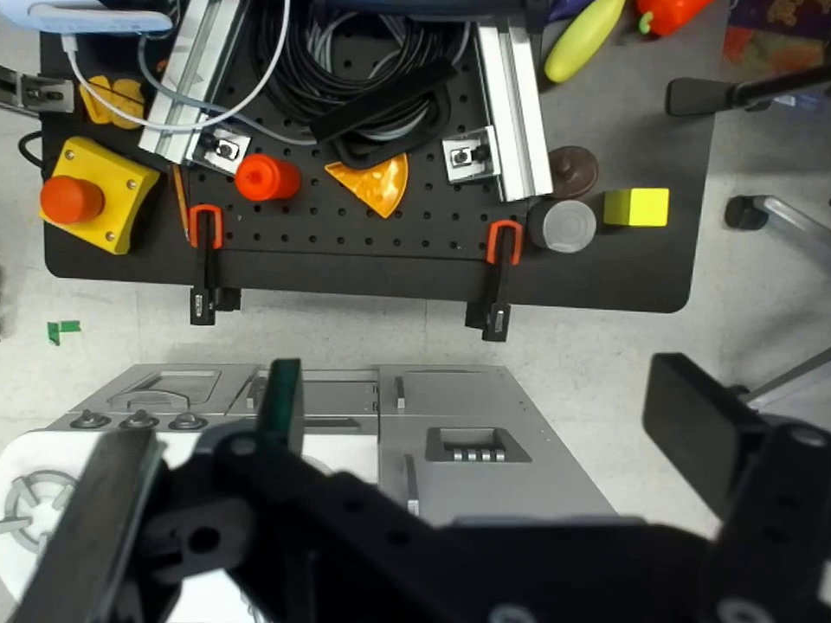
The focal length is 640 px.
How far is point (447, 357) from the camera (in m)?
1.367
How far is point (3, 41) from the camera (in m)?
1.263
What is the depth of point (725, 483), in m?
0.129
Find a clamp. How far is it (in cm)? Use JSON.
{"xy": [488, 312], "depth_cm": 56.9}
